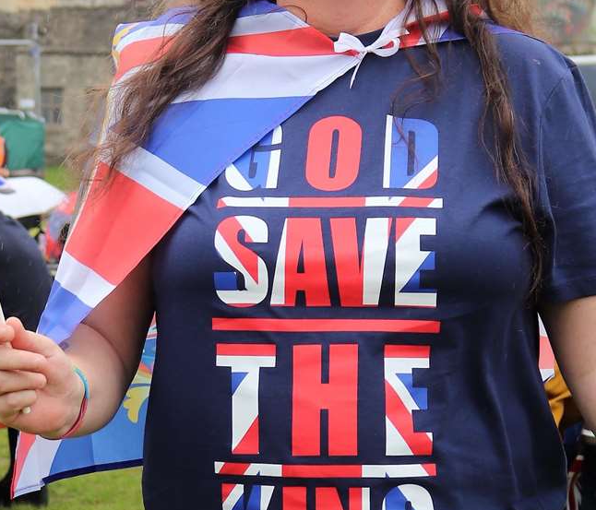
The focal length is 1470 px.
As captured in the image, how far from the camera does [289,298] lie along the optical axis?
1.68 meters

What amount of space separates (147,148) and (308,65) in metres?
0.23

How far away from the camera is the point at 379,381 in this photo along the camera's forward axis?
65.7 inches

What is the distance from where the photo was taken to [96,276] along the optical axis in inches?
71.5

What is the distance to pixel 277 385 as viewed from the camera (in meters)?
1.69

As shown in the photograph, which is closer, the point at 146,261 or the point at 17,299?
the point at 146,261

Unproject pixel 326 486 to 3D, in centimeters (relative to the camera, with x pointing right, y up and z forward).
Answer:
(3, -26, 167)

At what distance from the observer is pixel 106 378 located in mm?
1864

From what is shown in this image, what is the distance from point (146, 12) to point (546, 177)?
3.09ft

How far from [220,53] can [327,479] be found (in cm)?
60

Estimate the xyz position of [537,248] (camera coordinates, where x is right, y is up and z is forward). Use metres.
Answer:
(0.29, 0.01, 1.76)

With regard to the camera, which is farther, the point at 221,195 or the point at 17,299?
the point at 17,299

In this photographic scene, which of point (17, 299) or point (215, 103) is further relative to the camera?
point (17, 299)

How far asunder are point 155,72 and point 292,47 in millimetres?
186

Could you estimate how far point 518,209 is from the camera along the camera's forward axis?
1.74 m

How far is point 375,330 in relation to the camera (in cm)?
167

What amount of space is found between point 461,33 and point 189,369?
0.55m

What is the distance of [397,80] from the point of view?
1796mm

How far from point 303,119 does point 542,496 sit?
21.1 inches

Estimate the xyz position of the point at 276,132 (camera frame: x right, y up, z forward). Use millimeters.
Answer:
(-26, 150, 1790)

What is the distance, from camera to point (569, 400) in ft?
11.4
